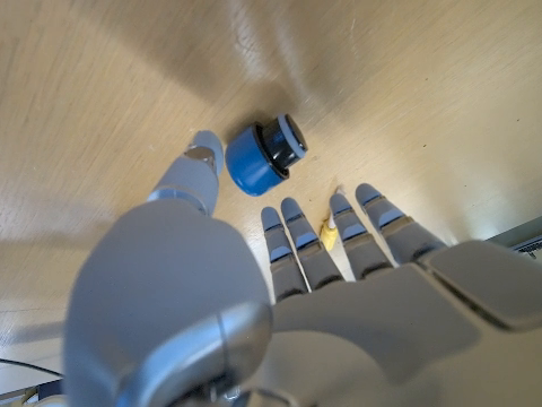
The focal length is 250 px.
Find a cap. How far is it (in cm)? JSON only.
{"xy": [264, 153], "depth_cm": 16.8}
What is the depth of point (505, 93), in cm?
25.0
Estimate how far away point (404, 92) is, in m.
0.207
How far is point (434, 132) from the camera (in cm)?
27.0
